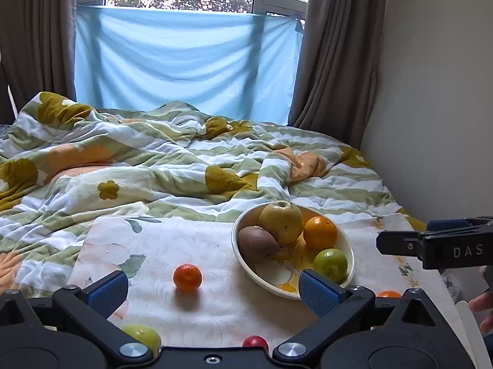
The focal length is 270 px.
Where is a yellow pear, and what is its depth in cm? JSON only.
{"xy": [281, 221], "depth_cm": 39.1}
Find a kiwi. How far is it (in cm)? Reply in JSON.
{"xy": [258, 244], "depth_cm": 36.9}
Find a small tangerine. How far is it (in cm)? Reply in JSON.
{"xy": [187, 277], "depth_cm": 33.2}
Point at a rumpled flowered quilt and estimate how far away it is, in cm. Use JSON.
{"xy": [105, 162], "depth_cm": 87.5}
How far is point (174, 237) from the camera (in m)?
0.42
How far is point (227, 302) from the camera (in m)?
0.34
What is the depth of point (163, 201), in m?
0.78
